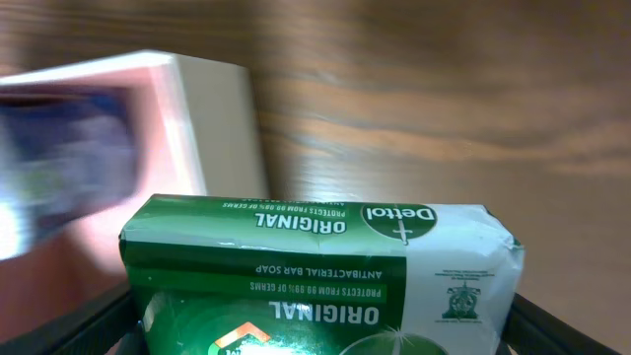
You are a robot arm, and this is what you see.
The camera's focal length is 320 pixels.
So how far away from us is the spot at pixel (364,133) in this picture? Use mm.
220

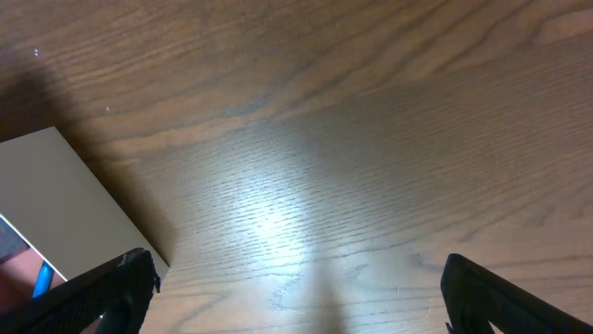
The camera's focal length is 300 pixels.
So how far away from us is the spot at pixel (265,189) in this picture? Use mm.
302

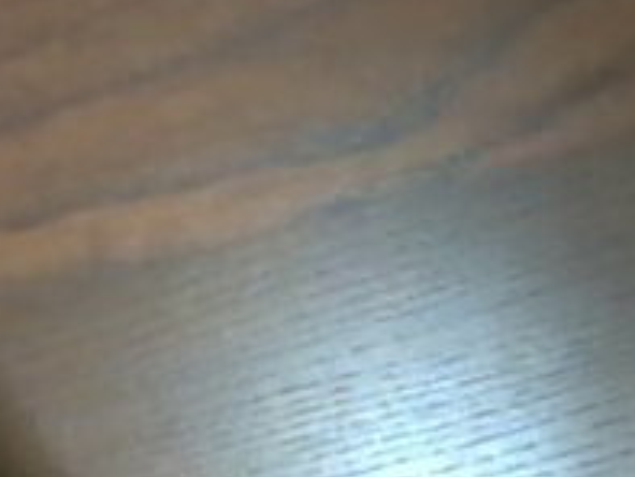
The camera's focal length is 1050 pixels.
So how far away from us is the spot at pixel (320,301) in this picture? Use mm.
296

